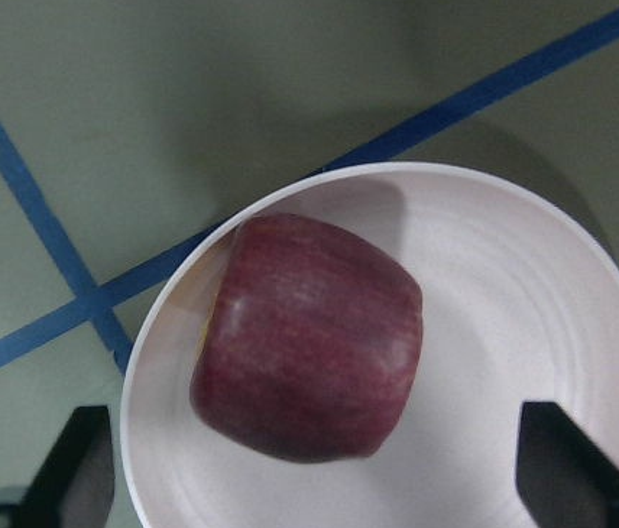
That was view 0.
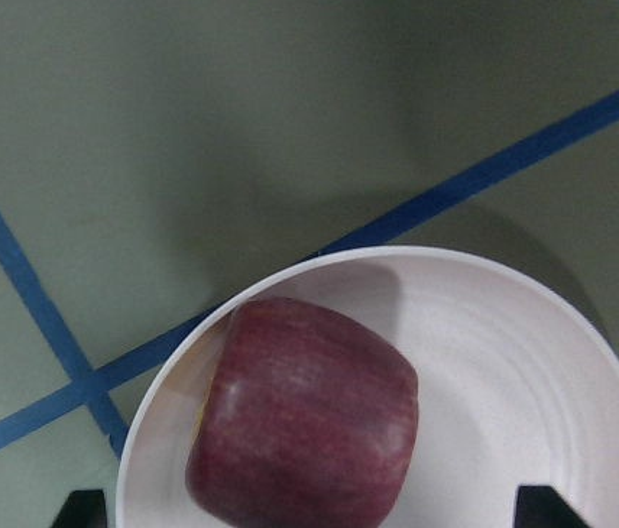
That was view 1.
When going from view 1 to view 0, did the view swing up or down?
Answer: down
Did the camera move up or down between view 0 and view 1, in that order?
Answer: up
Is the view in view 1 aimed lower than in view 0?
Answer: no
